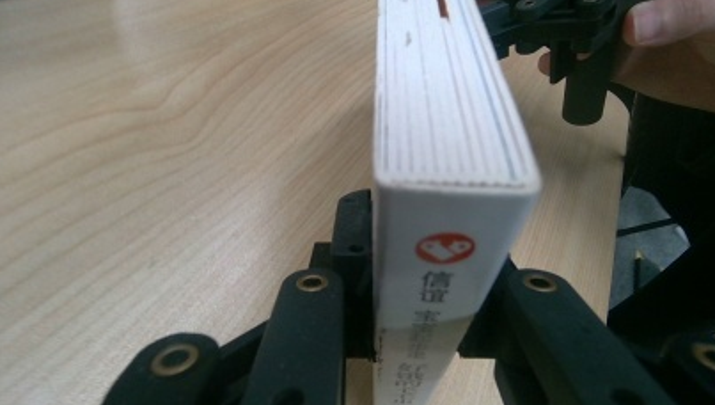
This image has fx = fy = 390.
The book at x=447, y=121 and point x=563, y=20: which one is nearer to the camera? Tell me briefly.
Looks like the book at x=447, y=121.
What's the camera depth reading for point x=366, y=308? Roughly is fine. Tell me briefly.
Somewhere near 8cm.
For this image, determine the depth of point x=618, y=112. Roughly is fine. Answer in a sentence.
It's roughly 37cm from the lens.
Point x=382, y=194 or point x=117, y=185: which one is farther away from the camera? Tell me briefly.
Point x=117, y=185.
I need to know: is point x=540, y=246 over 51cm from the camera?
No
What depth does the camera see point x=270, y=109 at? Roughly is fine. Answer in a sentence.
The depth is 21cm.
